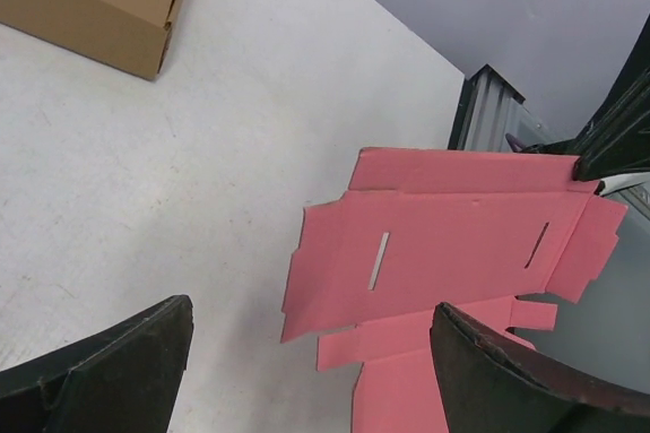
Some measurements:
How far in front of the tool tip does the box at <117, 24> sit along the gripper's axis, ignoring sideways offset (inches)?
around 12 in
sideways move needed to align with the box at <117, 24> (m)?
left: 0.17 m
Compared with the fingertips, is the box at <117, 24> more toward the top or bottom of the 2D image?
top
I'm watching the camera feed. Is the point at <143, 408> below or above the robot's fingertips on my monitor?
below
